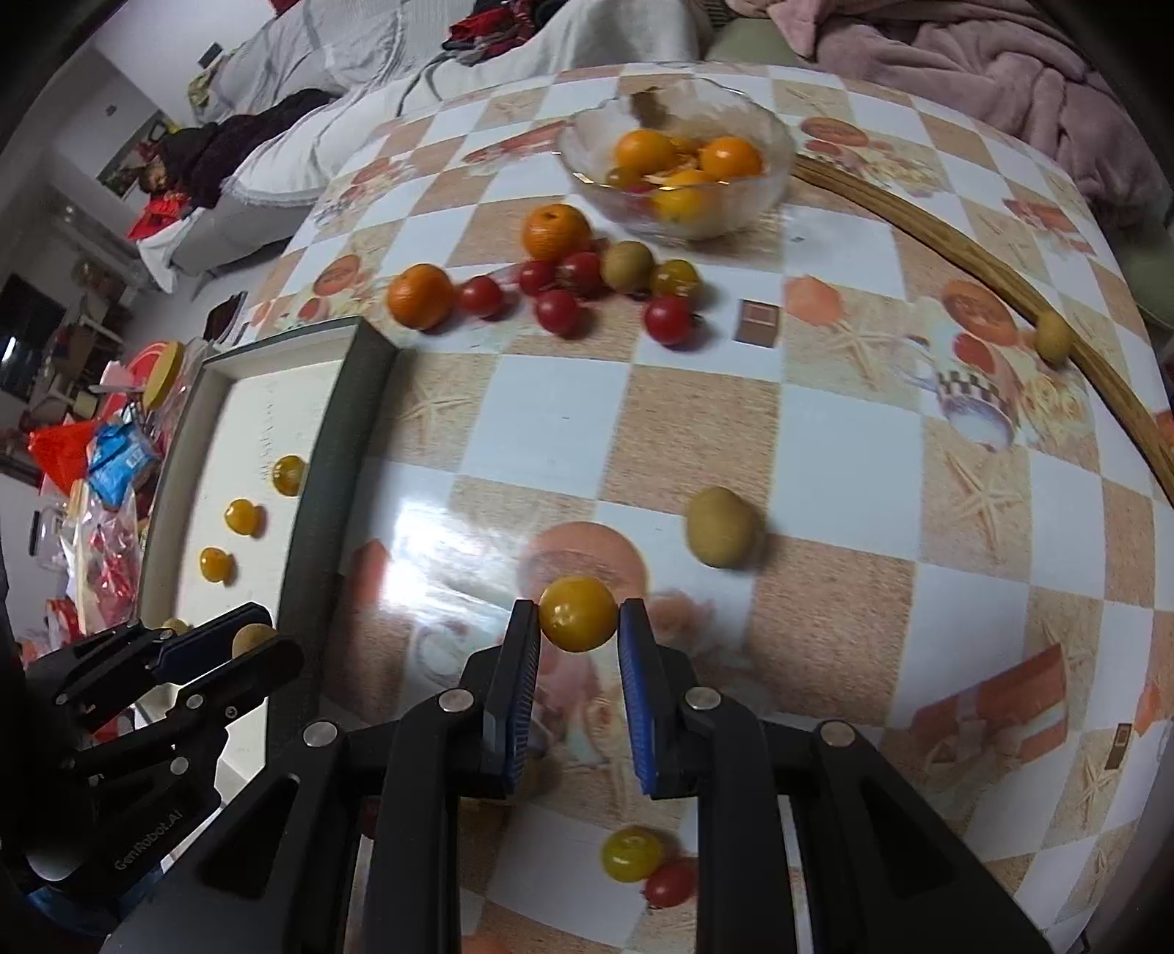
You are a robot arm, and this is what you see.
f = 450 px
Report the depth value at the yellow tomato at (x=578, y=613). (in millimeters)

114

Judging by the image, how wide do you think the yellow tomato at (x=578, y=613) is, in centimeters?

2.1

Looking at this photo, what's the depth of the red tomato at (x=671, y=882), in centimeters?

11.5

